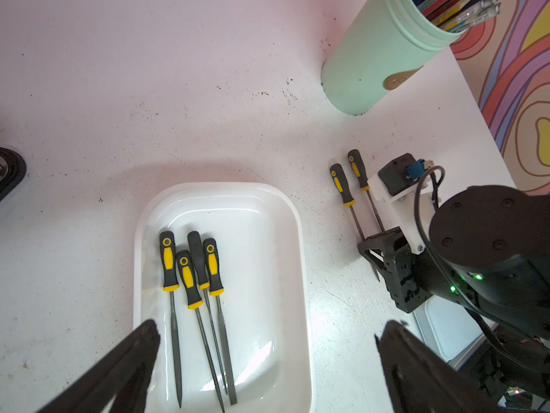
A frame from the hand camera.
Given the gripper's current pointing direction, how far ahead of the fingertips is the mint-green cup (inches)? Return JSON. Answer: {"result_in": 9.8}
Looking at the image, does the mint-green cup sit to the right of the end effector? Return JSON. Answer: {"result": true}
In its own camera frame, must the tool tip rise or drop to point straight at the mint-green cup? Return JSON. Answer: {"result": "up"}
